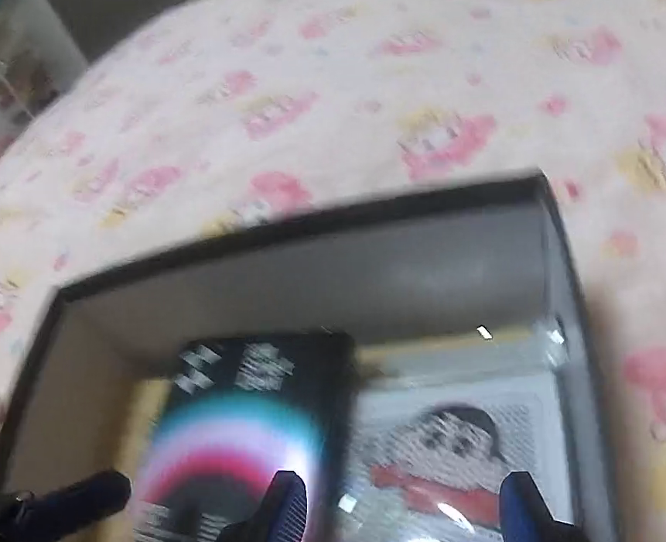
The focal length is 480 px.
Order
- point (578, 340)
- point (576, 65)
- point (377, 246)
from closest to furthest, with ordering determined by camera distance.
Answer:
point (578, 340) < point (377, 246) < point (576, 65)

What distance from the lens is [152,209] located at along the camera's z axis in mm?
472

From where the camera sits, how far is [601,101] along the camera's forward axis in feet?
1.11

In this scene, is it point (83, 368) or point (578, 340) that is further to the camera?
point (83, 368)

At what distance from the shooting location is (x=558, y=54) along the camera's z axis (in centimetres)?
40.8

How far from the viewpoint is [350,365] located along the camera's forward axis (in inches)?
8.98

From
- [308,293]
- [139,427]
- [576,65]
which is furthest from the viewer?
[576,65]

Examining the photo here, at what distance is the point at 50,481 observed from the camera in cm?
24.1

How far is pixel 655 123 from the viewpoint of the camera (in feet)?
0.99

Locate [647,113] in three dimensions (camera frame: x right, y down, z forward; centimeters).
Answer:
(24.4, -14.1, 31.1)

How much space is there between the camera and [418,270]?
0.24m

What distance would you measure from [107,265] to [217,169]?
0.14 m

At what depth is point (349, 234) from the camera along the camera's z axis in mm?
225

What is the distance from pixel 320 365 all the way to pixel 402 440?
0.05m

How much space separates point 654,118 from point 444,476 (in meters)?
0.32

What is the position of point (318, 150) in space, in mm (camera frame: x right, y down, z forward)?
(-15, -110, 426)

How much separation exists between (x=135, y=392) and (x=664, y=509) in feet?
1.09

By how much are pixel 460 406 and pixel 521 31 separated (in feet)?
1.50

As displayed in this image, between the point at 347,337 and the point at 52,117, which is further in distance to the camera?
the point at 52,117

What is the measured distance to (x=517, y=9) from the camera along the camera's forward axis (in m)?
0.51

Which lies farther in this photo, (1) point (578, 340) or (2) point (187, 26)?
(2) point (187, 26)

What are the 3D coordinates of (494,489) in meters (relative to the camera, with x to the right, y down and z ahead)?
(0.064, 0.086, 0.168)

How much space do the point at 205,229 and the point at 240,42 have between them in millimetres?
467
